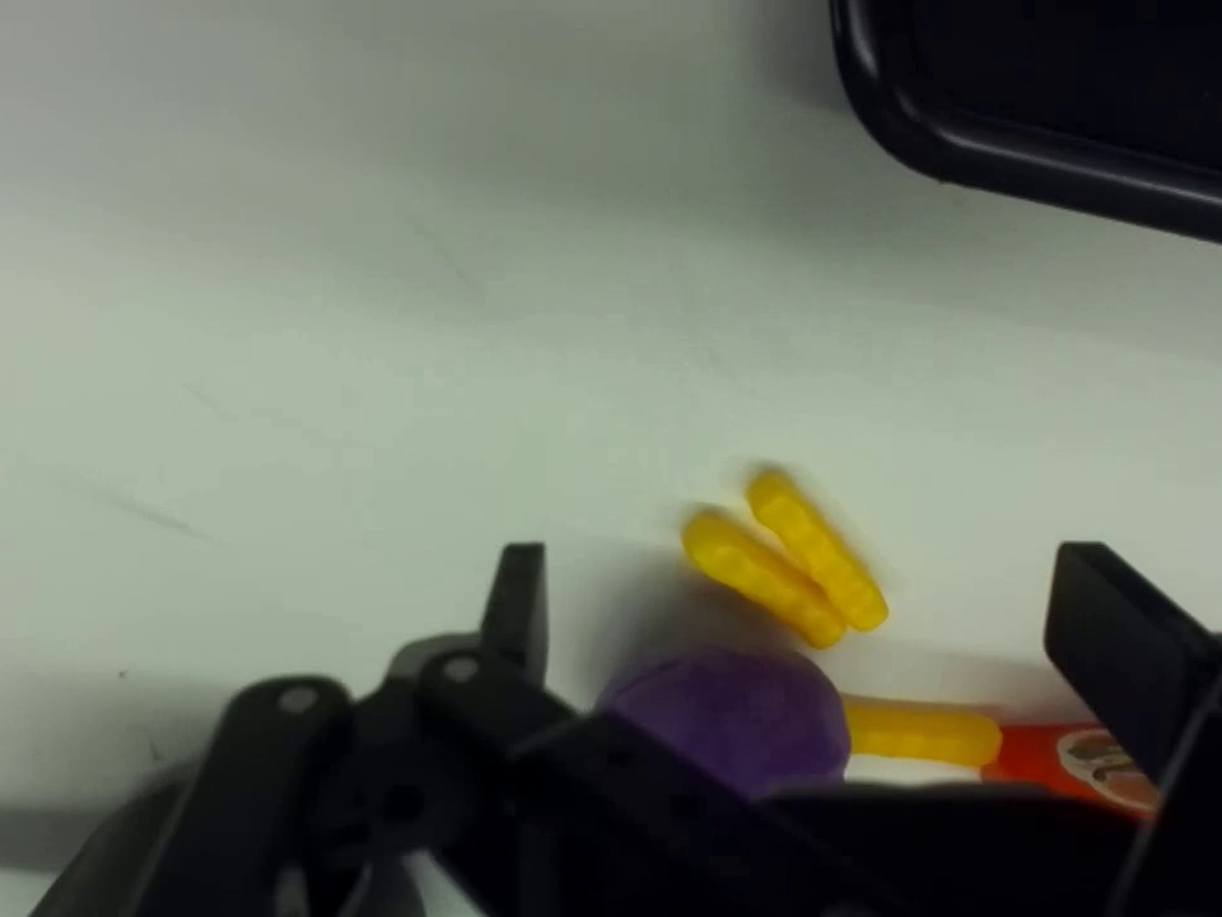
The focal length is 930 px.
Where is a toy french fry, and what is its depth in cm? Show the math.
Position in the image: (786, 511)
Edges: (755, 477), (880, 621)
Apparent size = √((880 − 755)² + (621 − 477)²) = 191 px
Actual size ≈ 5.4 cm
Distance = focal length × actual size ÷ apparent size = 930 × 5.4 ÷ 191 = 26.3 cm
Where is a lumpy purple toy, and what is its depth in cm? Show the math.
Position in the image: (740, 708)
Edges: (665, 660), (843, 769)
Apparent size = √((843 − 665)² + (769 − 660)²) = 209 px
Actual size ≈ 5.2 cm
Distance = focal length × actual size ÷ apparent size = 930 × 5.2 ÷ 209 = 23.1 cm
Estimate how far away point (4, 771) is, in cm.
28.4
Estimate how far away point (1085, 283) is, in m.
0.239
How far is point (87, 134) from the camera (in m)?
0.216
